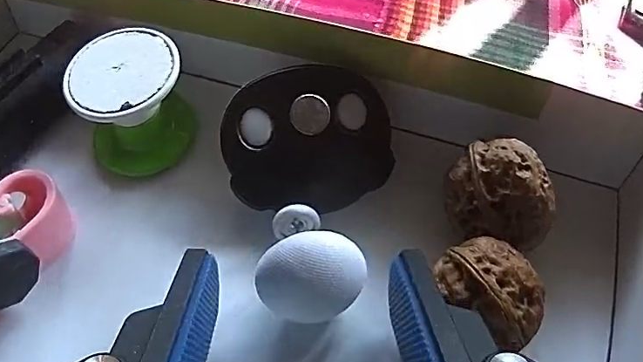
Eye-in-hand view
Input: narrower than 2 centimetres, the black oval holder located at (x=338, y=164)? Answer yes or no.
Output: No.
